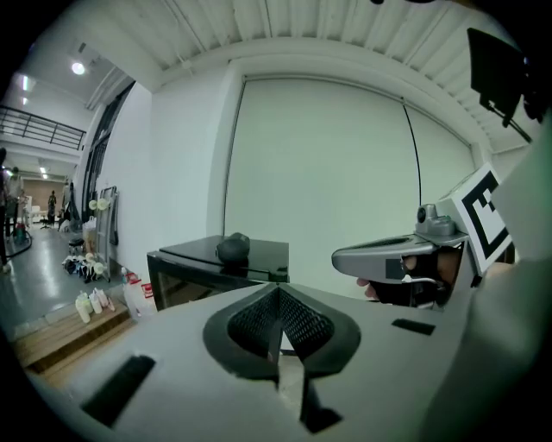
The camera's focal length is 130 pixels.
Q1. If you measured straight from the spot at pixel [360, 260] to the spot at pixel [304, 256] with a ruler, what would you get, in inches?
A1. Roughly 36.9 inches.

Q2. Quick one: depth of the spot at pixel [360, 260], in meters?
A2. Looks like 0.109 meters.

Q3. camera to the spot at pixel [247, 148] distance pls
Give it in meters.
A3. Around 0.997 meters.

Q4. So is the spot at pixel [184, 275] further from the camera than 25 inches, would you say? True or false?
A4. False

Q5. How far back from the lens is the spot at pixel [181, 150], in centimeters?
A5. Somewhere near 82.6 centimeters.

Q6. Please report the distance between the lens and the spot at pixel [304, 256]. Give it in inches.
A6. I'd say 39.4 inches.

